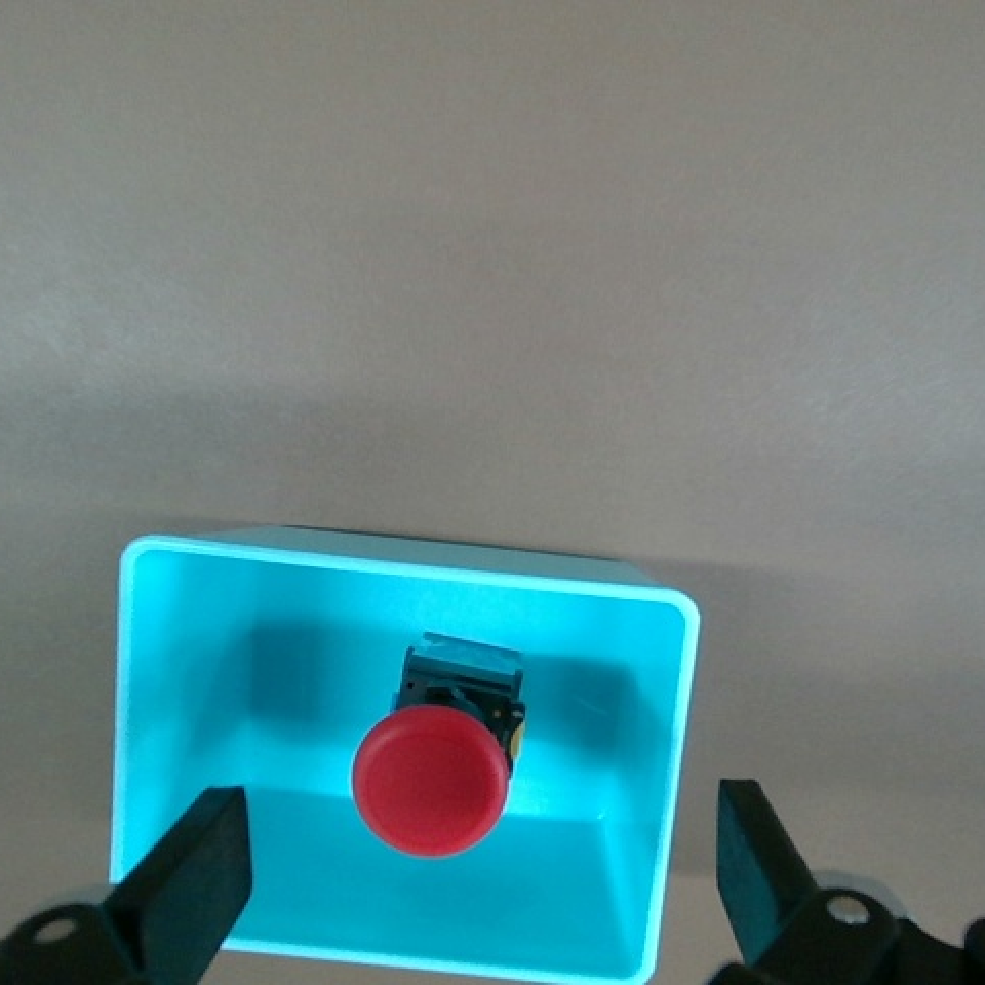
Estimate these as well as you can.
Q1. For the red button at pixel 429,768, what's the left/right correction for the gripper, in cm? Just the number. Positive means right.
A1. -1.5

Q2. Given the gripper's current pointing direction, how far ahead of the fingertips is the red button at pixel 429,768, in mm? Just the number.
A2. 24

